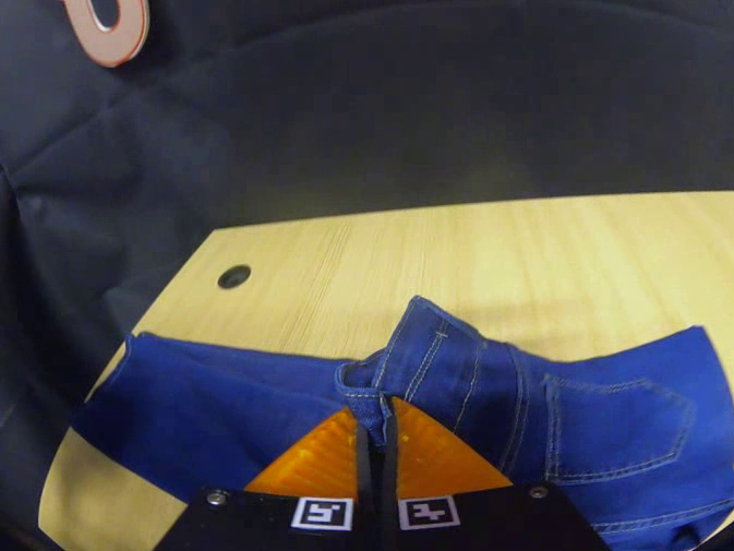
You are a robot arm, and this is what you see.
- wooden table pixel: (541,254)
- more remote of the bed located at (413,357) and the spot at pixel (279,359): Not visible.
